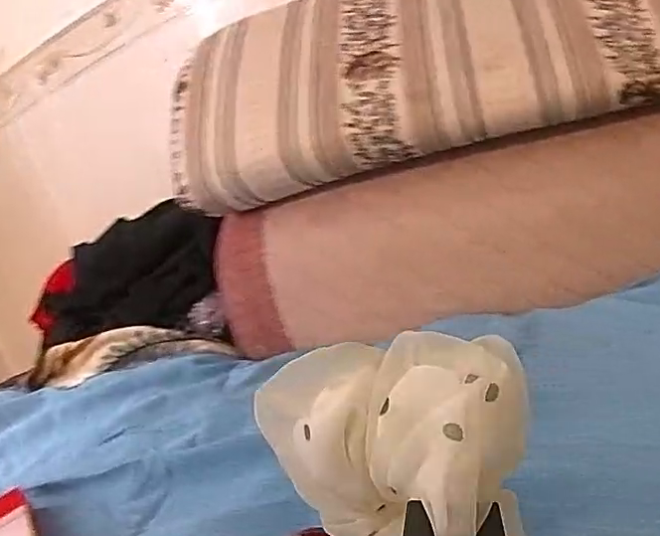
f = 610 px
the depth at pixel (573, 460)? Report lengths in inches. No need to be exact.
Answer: 14 in.
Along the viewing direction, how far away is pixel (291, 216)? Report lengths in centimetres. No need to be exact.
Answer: 73 cm.
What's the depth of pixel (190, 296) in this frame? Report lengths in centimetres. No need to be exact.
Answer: 86 cm.
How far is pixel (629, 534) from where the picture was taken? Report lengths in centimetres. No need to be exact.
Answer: 28 cm.
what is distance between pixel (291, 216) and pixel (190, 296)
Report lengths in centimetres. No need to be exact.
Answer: 23 cm.
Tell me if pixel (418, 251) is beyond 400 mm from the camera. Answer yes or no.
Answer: Yes.
